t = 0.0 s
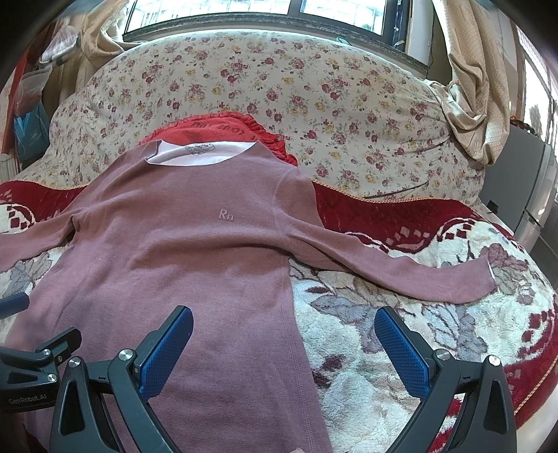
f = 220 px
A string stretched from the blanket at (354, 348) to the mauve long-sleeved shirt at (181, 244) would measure 23.5 centimeters.
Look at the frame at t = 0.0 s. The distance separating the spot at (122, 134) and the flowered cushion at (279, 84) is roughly 43.9 centimeters.
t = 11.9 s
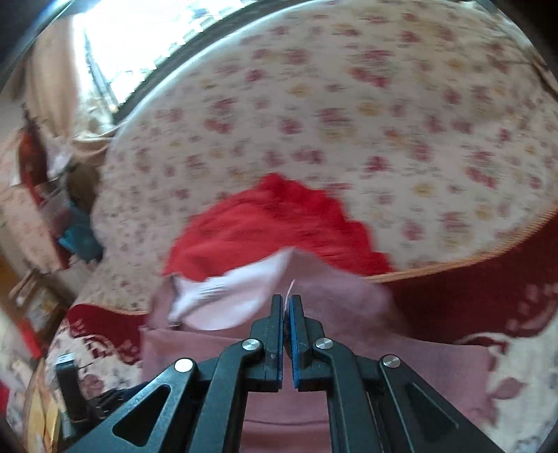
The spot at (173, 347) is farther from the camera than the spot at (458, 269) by 4.7 centimeters.
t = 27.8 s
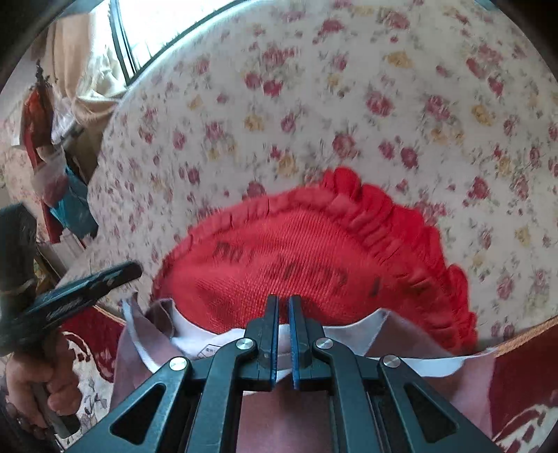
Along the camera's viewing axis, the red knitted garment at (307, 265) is 13.7 centimeters out.
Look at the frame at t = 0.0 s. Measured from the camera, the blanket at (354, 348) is 19.6 centimeters away.
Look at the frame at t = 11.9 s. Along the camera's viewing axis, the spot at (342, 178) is 29.3 centimeters out.
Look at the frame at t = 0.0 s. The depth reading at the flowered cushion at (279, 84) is 41.5 centimeters.
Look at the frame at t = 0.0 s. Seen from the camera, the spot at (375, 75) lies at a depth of 40.5 centimeters.
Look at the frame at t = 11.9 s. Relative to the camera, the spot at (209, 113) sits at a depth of 31.2 centimeters.
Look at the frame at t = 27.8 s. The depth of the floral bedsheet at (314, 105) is 18.4 centimeters.
